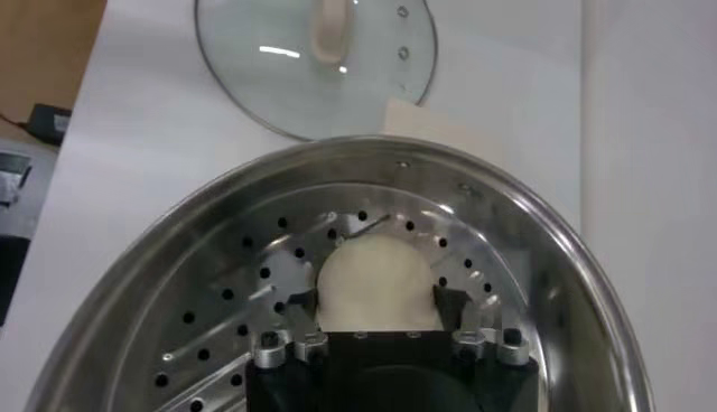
Question: Which is further into the scene, the tray located at (225,303) or the spot at pixel (203,69)?
Answer: The spot at pixel (203,69)

Question: how much further back is the spot at pixel (108,209) compared to the spot at pixel (68,335)
Answer: ~21.0 cm

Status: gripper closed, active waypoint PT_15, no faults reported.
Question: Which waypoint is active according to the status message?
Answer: PT_15

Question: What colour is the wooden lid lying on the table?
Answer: The lid isn't wooden; it is clear glass with a metal rim.

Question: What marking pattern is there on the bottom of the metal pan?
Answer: Small round holes

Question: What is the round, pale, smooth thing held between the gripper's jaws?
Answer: It looks like a bun or dough ball

